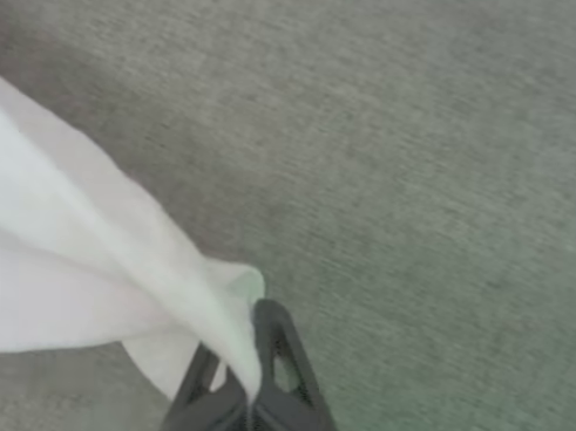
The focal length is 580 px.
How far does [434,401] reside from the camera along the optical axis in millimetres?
135

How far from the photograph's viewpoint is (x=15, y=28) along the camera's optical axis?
0.14m

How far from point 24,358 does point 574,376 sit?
127 mm

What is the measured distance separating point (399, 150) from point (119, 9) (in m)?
0.08

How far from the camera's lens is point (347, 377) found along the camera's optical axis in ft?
0.44

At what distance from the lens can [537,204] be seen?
5.61 inches

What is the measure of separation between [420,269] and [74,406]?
87 mm

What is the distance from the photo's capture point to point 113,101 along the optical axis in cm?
14.0

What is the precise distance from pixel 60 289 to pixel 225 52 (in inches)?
2.73

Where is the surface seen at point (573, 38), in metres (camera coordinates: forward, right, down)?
(0.150, 0.071, -0.044)

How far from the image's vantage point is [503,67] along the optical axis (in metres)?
0.15

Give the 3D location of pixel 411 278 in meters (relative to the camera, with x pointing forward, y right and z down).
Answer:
(0.138, 0.028, 0.015)

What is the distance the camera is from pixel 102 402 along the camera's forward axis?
13.2cm

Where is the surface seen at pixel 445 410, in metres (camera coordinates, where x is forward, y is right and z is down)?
(0.135, 0.035, 0.044)

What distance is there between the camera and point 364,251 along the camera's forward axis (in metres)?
0.14

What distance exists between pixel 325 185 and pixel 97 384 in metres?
0.07

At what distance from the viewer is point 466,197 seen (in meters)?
0.14

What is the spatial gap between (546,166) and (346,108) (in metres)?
0.05
